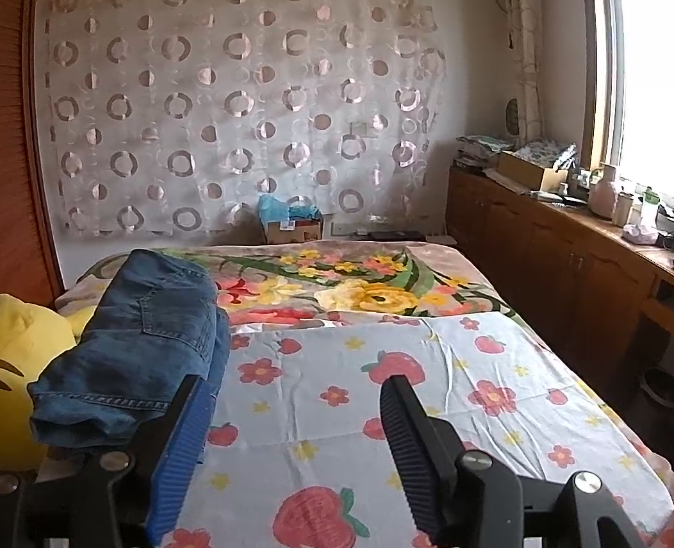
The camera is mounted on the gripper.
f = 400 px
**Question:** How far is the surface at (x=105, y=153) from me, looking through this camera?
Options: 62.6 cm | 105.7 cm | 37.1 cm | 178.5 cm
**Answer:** 178.5 cm

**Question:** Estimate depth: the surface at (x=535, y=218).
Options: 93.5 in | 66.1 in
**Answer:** 66.1 in

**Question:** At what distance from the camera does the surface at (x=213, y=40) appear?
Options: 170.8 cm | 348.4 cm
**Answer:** 170.8 cm

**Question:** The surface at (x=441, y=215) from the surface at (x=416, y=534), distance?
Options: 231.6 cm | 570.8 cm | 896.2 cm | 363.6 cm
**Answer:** 231.6 cm

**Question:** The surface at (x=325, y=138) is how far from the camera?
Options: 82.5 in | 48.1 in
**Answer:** 82.5 in

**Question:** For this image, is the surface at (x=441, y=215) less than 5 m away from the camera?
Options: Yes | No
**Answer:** Yes

